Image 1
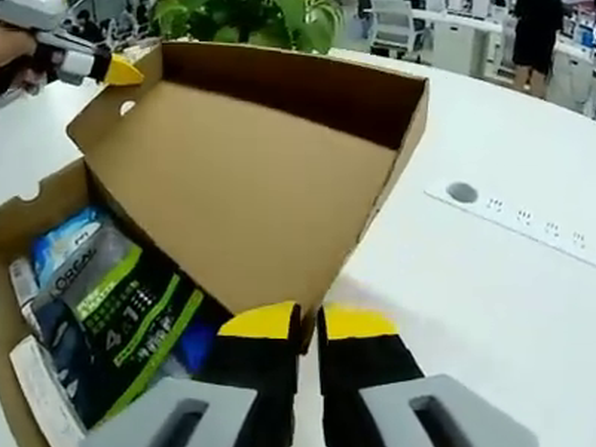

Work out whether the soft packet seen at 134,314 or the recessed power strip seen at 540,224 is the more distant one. the recessed power strip
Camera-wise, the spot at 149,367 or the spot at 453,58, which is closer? the spot at 149,367
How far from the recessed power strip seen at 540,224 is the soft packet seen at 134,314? 41.2 centimeters
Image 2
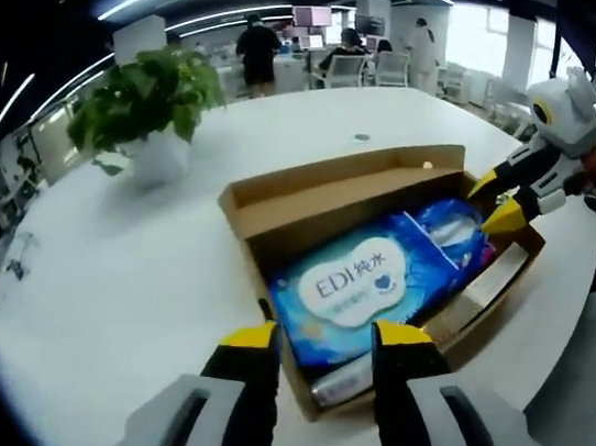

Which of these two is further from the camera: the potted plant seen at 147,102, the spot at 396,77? the spot at 396,77
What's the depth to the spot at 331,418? 15.2 centimeters
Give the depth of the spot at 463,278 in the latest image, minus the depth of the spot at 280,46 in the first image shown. -27.5 centimeters
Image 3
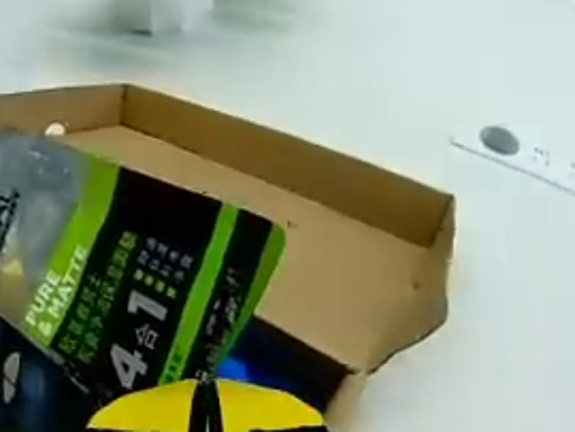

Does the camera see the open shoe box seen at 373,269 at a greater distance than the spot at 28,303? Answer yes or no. yes
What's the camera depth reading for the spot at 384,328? 19.4 centimeters
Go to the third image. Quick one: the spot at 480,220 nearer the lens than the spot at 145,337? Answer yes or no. no
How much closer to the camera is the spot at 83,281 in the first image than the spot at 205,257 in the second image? 9.8 centimeters
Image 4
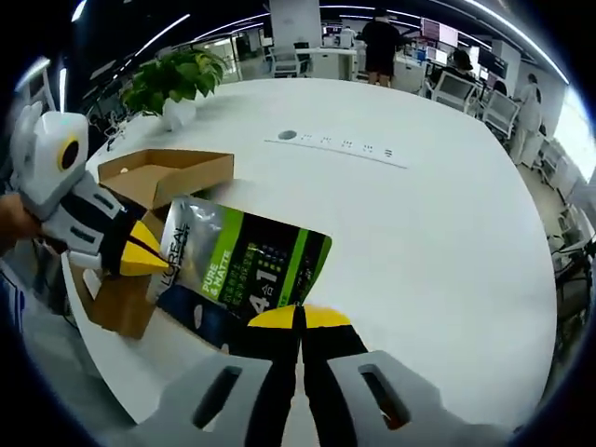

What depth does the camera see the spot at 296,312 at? 9.6 centimeters
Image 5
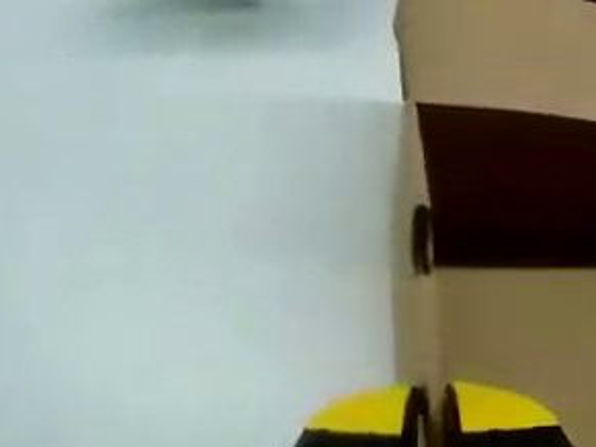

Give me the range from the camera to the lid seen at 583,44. 20.5 centimeters
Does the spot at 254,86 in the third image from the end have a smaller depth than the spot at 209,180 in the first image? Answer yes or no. no
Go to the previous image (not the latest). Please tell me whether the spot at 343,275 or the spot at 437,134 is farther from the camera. the spot at 437,134
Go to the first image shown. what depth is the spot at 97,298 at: 19.0 centimeters
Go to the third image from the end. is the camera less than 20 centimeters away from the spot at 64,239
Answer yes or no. yes
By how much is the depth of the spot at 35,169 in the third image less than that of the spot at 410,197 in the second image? 7.4 centimeters
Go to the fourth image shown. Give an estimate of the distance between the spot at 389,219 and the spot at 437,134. 35.8 centimeters
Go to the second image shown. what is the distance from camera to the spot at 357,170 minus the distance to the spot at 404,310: 18.5 centimeters
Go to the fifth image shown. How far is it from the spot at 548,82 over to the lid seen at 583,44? 5.6 centimeters
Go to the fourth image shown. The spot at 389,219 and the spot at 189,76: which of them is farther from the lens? the spot at 189,76
